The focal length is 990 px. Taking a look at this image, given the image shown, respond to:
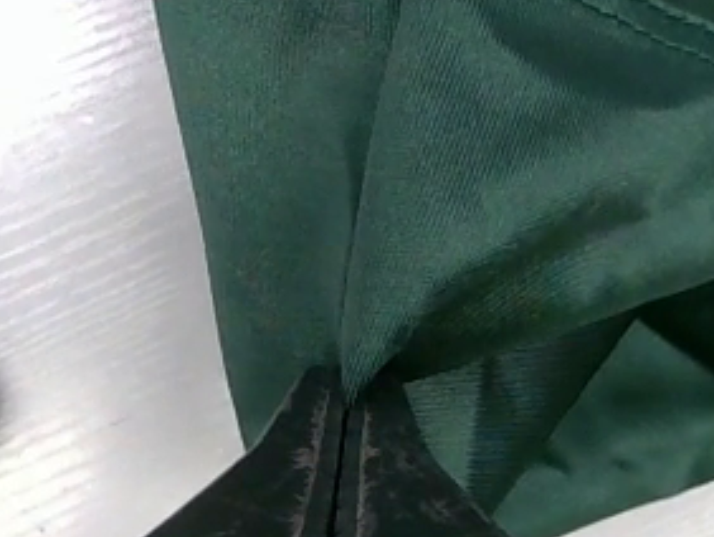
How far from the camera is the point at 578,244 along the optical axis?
16.4cm

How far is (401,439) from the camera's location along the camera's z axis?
0.110 m

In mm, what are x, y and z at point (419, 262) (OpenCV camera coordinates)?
(9, -1, 149)

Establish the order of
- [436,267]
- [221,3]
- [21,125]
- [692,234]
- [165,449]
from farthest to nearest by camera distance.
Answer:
[165,449] → [21,125] → [221,3] → [692,234] → [436,267]

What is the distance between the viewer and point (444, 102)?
16.2 cm

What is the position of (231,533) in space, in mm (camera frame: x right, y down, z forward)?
(-11, 23, 85)

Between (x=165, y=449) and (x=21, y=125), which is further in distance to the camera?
(x=165, y=449)

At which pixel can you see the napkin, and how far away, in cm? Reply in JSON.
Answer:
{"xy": [588, 143], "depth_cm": 16.3}

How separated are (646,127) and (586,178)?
1.5 cm

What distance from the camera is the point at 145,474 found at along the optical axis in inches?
9.60

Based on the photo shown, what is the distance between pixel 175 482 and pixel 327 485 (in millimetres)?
157

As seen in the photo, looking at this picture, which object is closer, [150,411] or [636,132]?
[636,132]

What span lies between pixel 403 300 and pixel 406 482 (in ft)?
0.168

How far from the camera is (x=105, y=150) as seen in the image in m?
0.224

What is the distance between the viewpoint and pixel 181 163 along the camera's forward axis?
22.7 cm

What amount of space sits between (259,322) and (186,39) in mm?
60

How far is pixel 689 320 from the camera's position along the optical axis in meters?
0.241

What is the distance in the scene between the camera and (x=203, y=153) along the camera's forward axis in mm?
203
